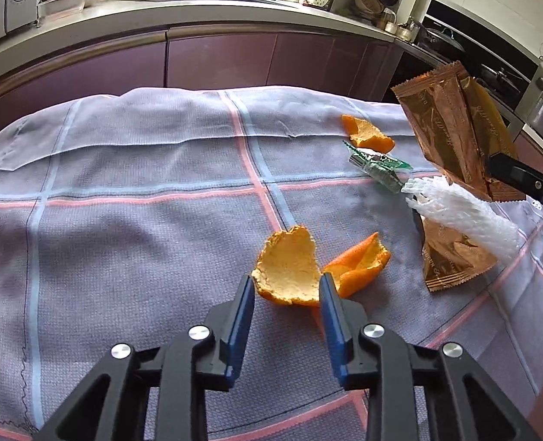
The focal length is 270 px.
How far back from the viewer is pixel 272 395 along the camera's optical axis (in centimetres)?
10.8

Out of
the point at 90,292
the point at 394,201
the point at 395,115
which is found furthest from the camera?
the point at 395,115

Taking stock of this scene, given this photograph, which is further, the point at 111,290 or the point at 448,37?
the point at 448,37

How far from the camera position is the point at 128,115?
20.2 centimetres

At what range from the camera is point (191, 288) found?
13.5cm

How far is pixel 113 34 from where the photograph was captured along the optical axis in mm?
318

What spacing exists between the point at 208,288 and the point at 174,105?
0.583 ft

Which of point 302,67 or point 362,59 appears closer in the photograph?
point 302,67

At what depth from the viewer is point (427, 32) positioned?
109.0 cm

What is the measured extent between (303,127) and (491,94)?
1529 mm

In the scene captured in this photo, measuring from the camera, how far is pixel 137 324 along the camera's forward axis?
11.5 cm

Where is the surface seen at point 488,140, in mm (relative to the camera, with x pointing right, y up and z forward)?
(149, 55, 131)

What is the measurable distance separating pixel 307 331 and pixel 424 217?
0.131 metres

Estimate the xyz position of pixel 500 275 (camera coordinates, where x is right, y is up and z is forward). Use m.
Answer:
(0.233, -0.059, 0.192)

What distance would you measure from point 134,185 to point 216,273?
0.289 ft

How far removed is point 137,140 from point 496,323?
13.50 inches

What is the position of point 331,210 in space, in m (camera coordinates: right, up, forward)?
(0.046, 0.008, 0.198)

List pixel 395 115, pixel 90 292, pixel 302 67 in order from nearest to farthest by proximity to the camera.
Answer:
pixel 90 292 < pixel 395 115 < pixel 302 67

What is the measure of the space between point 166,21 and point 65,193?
0.431m

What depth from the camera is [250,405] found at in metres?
0.102

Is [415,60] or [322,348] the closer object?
[322,348]

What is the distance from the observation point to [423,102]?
0.158m

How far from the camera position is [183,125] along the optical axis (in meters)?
0.214
